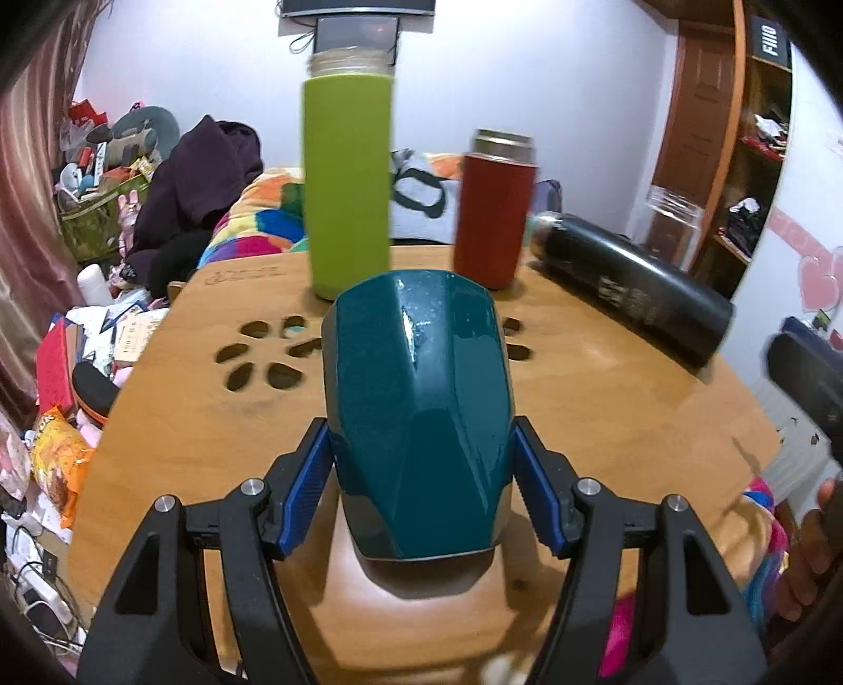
Input: I need the width of the teal cup. I need it in cm. Roughly is fine. Tell me briefly.
Output: Just about 6 cm.
Input: how far apart the wooden bench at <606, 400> and the teal cup at <420, 410>
I need it in cm. Roughly is fine. Tell me briefly.
Output: Around 15 cm.
Input: Now determine: the teal cup or the wooden bench, which is farther from the camera? Tell me briefly.
Output: Looks like the wooden bench.
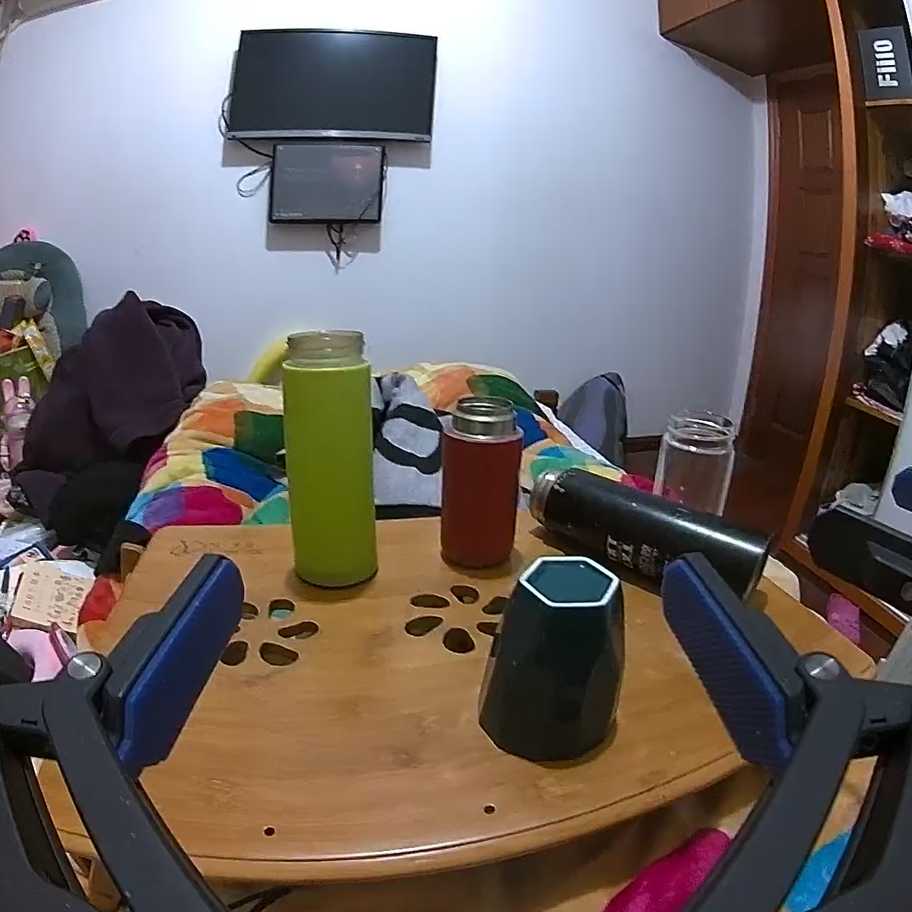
Input: I need the width of the red flask at <481, 482>. I need it in cm. Roughly is fine. Tell me briefly.
Output: Just about 6 cm.
Input: how far apart the bamboo table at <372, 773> and the tall green bottle at <329, 460>
I need it in cm. Roughly is fine. Tell me briefly.
Output: Around 20 cm.
Input: Now determine: the red flask at <481, 482> or the dark green hexagonal cup, which is farther from the camera? Tell me briefly.
Output: Looks like the red flask.
